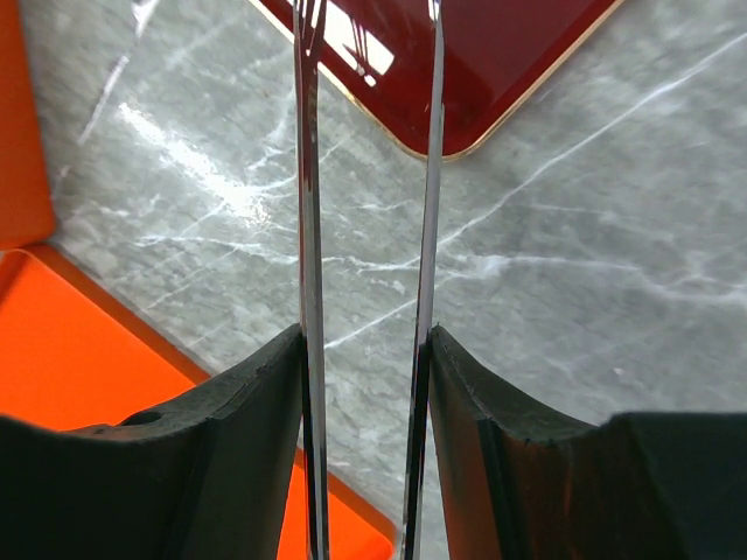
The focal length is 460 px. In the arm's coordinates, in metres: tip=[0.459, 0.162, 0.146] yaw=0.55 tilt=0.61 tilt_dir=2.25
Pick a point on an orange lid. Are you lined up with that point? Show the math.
Orange lid: pixel (27, 218)
Going straight down, the gripper lands at: (394, 254)
Offset right in the image ≈ -0.213 m
Offset up in the image ≈ 0.020 m
Image right, in the arm's axes = (cos(yaw), sin(yaw)) = (cos(0.55), sin(0.55)) = (0.853, 0.523)
Image up, in the arm's axes = (-sin(yaw), cos(yaw)) = (-0.523, 0.853)
Move = offset right · image right + offset up · image up = -0.213 · (0.853, 0.523) + 0.020 · (-0.523, 0.853) = (-0.192, -0.094) m
Goal = tip + move = (0.459, 0.162) + (-0.192, -0.094) = (0.267, 0.068) m
Length of the move = √((-0.192)² + (-0.094)²) = 0.214 m
Lined up (within 0.02 m)? 0.214 ≥ 0.02, so no
